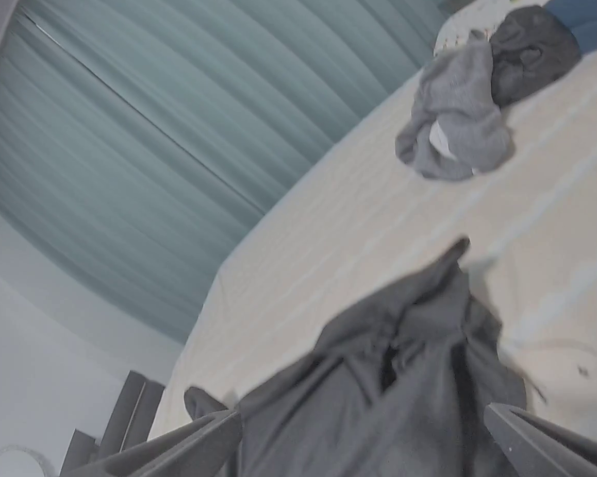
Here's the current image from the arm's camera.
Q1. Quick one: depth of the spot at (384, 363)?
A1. 193 millimeters

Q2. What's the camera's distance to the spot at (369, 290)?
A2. 290 millimeters

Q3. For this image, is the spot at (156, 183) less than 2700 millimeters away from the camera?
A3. yep

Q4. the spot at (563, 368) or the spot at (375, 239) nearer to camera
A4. the spot at (563, 368)

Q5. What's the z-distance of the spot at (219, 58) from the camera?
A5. 1289 millimeters

